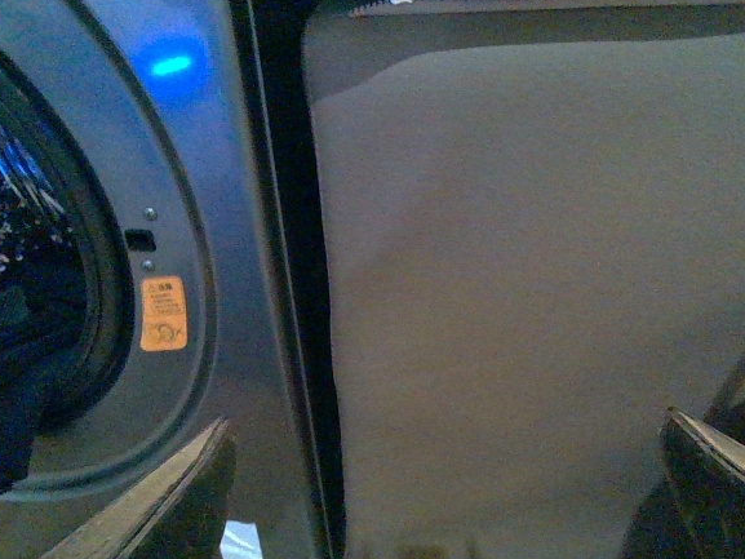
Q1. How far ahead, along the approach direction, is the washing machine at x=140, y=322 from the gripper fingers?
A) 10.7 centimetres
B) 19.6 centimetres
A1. B

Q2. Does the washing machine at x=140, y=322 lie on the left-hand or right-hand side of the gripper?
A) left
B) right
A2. A

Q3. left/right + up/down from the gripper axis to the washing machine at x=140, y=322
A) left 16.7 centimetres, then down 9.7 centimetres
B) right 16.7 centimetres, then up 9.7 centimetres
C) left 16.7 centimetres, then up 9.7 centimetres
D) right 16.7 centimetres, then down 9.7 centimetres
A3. A

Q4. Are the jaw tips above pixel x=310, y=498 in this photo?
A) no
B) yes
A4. B

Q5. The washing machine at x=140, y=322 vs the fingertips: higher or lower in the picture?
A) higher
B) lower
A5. A

